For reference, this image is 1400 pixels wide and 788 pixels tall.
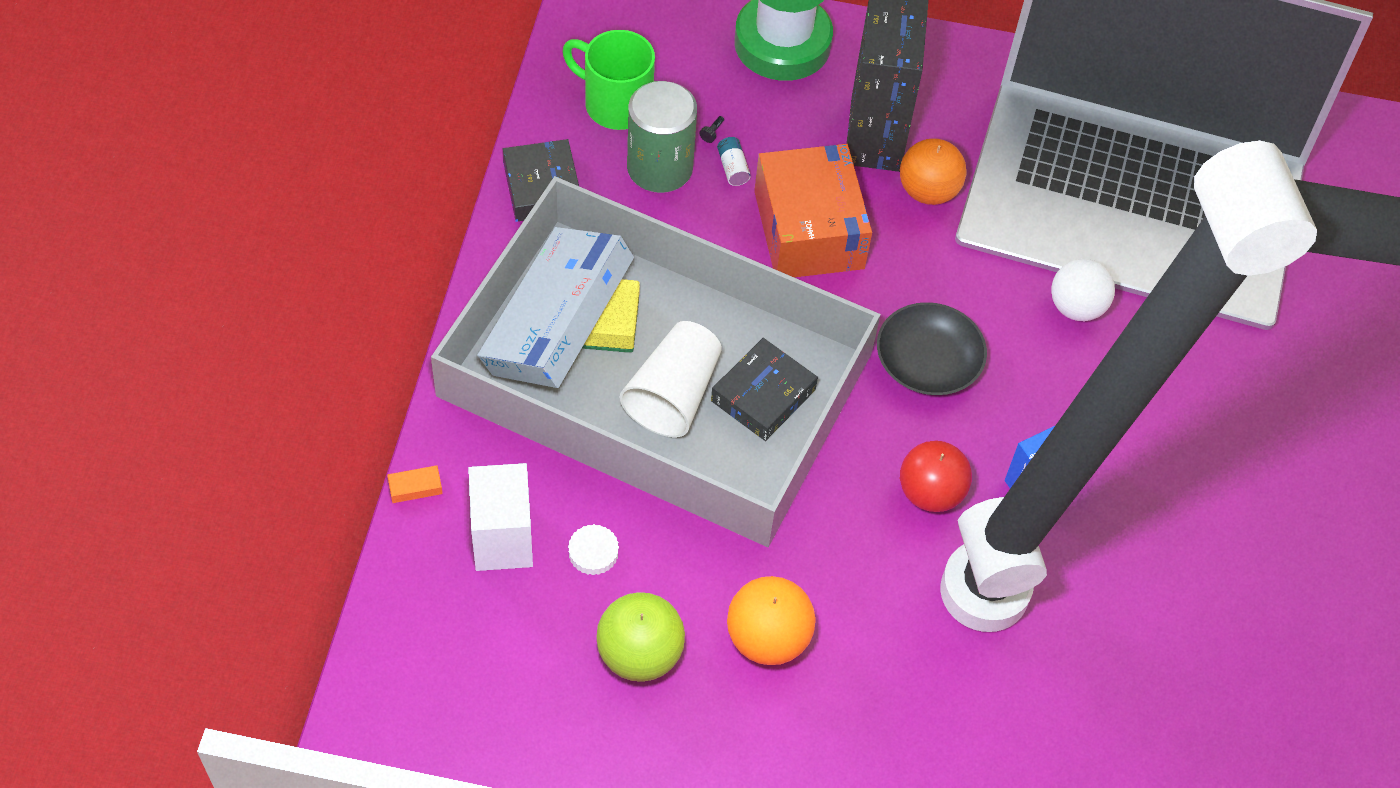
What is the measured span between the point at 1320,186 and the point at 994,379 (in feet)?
2.137

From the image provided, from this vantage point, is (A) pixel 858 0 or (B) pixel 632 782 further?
(A) pixel 858 0

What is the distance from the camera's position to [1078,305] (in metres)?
2.028

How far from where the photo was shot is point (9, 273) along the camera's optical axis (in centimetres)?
285.2

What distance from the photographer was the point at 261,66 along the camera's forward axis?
10.125 ft

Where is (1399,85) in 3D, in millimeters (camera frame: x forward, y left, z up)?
(3183, -1160, 512)

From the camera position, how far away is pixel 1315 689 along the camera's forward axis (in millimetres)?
1858

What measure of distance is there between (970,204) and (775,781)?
0.710 meters

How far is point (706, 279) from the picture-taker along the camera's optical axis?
2062mm

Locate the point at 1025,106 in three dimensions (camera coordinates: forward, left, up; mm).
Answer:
(2215, -376, 332)

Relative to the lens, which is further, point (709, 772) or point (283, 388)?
point (283, 388)

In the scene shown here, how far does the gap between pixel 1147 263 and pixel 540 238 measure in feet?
2.179

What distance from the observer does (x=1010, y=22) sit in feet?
10.549

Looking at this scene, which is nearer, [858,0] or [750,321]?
[750,321]

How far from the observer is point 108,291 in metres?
2.844

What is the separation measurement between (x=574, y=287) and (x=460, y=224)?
1.031m

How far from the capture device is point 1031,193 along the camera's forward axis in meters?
2.148
